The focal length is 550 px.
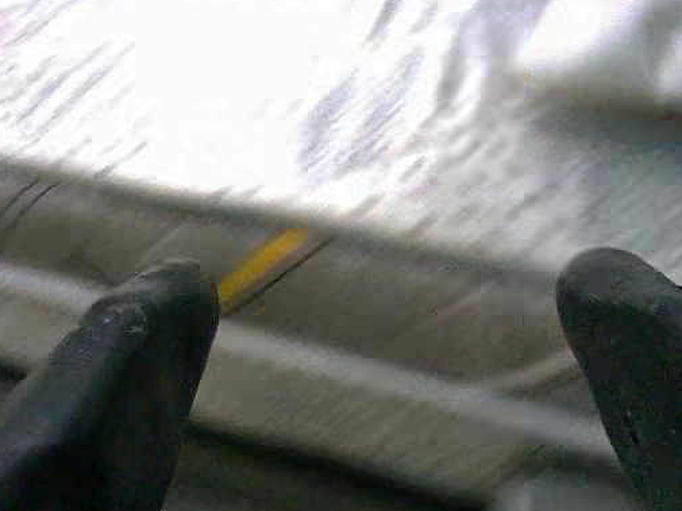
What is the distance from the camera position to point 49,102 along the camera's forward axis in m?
0.289

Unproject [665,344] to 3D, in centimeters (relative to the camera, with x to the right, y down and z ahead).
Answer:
(4.0, 1.1, 6.8)

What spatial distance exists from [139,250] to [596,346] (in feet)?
0.714

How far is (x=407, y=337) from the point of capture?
0.233 meters

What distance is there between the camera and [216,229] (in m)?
0.239

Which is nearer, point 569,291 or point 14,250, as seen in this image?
point 569,291

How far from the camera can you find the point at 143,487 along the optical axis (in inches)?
2.85

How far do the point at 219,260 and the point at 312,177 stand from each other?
0.180 ft

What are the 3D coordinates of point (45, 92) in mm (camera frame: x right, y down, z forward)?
(-157, -86, 295)

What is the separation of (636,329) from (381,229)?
0.480ft

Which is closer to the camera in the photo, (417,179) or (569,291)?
(569,291)

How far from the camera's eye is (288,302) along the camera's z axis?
0.801 ft

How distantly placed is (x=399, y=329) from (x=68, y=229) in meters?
0.166

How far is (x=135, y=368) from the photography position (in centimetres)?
6.6

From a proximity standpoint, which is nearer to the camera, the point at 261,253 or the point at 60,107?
the point at 261,253

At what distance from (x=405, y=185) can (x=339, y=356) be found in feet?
0.276

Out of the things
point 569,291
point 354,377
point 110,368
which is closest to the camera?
point 110,368

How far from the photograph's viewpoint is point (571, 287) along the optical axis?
0.096 meters

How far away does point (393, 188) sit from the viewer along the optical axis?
0.226m

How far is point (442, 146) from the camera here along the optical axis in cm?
23.7

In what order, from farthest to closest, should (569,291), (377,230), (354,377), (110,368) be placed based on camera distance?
(354,377) → (377,230) → (569,291) → (110,368)

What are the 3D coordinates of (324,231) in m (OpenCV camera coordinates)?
(-0.007, -0.009, 0.223)
